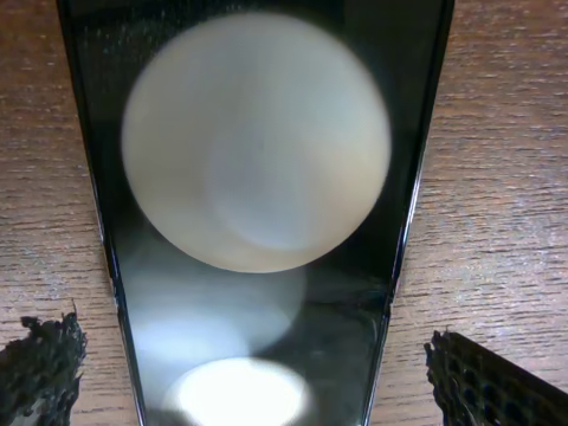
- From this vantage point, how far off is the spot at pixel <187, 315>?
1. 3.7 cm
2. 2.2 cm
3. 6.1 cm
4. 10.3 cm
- 4
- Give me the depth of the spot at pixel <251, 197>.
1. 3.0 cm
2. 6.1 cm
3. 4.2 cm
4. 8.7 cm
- 4
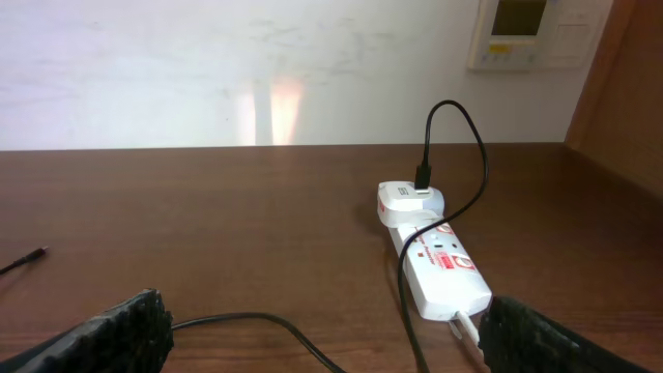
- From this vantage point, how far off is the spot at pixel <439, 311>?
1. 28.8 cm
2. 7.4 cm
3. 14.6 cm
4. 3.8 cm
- 1
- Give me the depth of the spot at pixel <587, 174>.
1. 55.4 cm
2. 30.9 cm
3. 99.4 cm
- 1
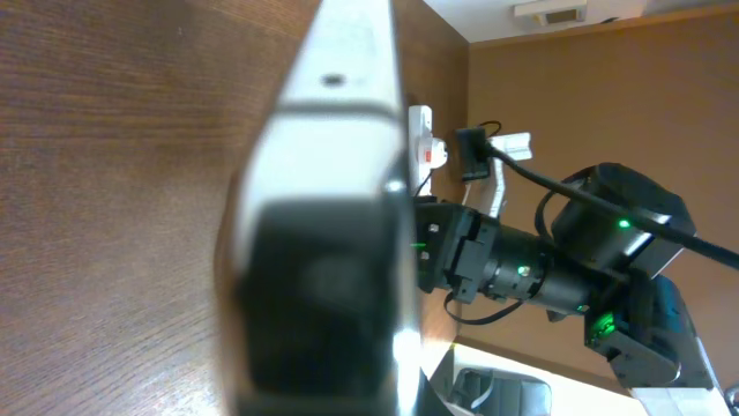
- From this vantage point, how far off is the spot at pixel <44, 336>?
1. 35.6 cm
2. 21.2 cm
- 2
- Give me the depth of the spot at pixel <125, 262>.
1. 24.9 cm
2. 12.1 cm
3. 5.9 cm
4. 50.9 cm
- 1
